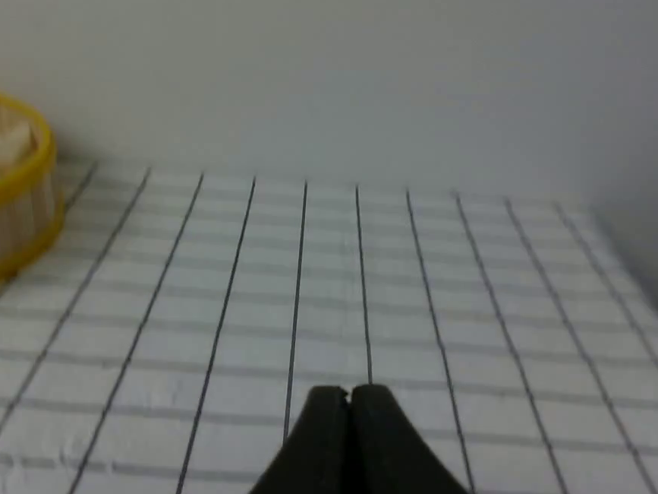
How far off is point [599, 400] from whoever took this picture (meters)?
0.409 m

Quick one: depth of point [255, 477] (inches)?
13.0 in

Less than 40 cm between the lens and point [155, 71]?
no

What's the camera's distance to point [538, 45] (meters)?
0.567 m

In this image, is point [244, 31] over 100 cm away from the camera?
no

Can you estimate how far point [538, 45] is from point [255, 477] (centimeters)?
41.7 cm

